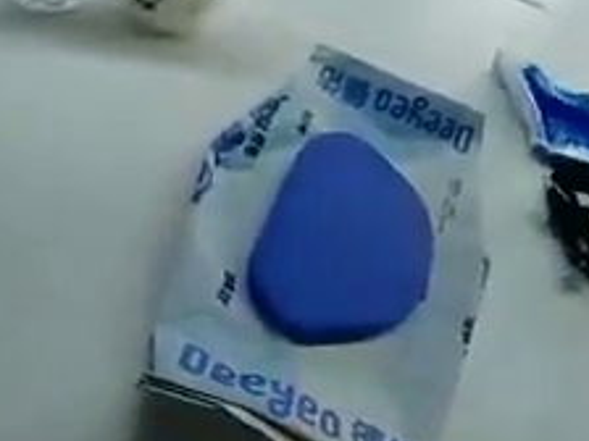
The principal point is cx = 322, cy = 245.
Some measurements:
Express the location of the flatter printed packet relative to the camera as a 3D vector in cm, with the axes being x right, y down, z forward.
(1.6, 6.0, 19.2)
